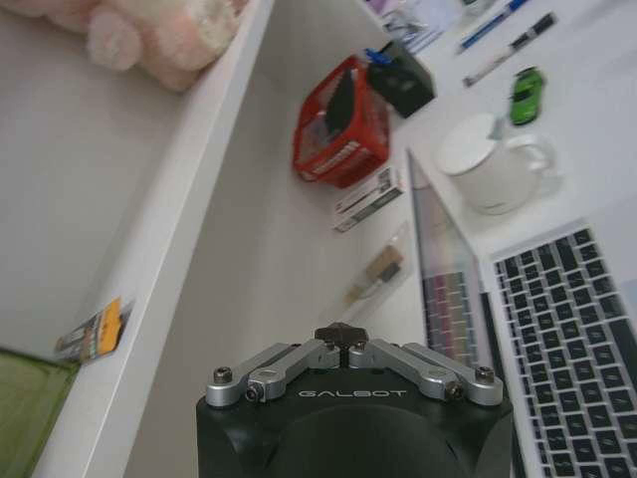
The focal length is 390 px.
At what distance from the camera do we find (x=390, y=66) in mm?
668

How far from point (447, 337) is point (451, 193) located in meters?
0.219

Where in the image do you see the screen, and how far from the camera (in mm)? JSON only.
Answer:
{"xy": [444, 262], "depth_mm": 515}

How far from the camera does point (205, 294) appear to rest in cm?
52.8

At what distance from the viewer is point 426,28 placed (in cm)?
83.0

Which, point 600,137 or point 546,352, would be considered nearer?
point 546,352

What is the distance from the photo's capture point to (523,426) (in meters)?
0.351

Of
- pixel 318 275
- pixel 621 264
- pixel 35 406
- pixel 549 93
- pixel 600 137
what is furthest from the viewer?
pixel 318 275

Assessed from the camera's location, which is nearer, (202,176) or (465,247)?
(202,176)

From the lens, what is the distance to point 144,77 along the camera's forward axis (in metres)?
0.606

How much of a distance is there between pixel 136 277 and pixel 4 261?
0.223 metres

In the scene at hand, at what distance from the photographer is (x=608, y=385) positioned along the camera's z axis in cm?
31.8

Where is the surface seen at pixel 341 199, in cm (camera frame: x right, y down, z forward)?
(4.4, -8.9, 78.4)

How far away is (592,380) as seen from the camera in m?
0.328

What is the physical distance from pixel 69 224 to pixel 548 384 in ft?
1.720

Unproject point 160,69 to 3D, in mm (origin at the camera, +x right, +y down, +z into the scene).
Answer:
(-219, -241, 534)

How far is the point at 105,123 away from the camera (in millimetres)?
527

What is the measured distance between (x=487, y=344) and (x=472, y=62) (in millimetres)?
506
